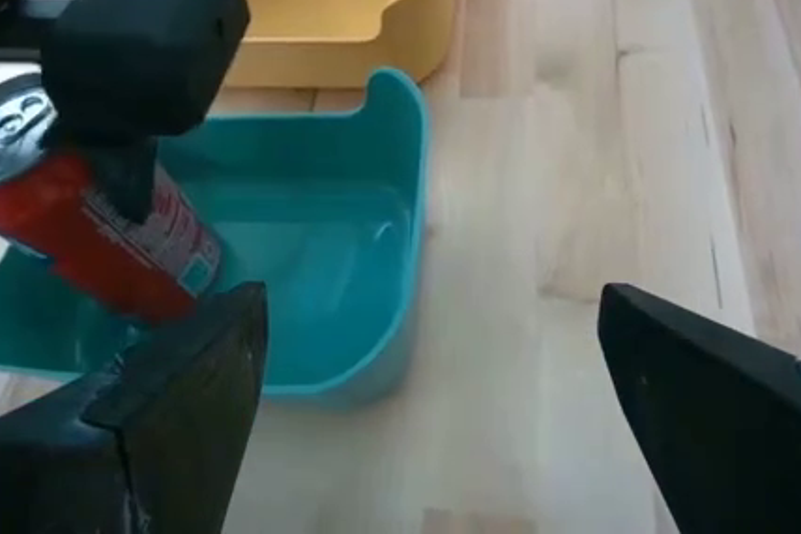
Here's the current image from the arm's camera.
Q1. is the red can located at x=141, y=265 more right than the gripper fingers
True or false?
A1. False

Q2. tcp to the red can located at x=141, y=265 along the approach axis, how far
A rough figure will do.
A2. Roughly 14 centimetres

